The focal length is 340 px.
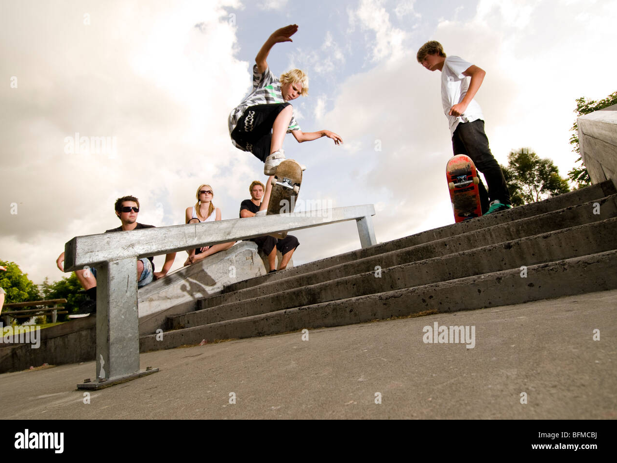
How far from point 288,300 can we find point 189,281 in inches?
93.5

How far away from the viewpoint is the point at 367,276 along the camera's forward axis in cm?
298

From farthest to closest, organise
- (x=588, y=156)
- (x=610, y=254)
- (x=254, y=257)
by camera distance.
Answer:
(x=254, y=257), (x=588, y=156), (x=610, y=254)

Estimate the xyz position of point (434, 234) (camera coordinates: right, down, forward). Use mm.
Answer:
(1349, 38, 3627)

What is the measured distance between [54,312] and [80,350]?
19.3 meters

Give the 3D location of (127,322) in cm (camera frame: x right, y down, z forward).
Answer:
(-104, 53, 193)

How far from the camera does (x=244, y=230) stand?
2.69 meters

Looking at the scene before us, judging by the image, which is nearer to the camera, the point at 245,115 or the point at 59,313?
the point at 245,115

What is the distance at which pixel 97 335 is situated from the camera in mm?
1937

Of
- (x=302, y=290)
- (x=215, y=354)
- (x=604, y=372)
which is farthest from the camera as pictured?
(x=302, y=290)

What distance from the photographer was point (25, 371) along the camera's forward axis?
4.44 meters

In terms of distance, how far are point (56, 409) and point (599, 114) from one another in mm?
5463

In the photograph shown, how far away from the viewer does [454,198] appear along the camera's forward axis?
4.07m

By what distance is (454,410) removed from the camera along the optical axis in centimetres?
83

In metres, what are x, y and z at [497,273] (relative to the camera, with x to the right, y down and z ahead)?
(1.22, 0.27, 2.17)

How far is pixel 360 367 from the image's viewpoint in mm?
1348

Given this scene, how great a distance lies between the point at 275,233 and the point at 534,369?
2.97 m

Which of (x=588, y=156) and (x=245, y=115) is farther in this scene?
(x=588, y=156)

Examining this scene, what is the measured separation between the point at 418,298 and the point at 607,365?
144 centimetres

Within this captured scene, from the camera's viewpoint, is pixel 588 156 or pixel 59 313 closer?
pixel 588 156

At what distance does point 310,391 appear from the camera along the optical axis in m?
1.14

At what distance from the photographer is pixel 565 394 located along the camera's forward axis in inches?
31.9

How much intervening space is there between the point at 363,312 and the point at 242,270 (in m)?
3.70
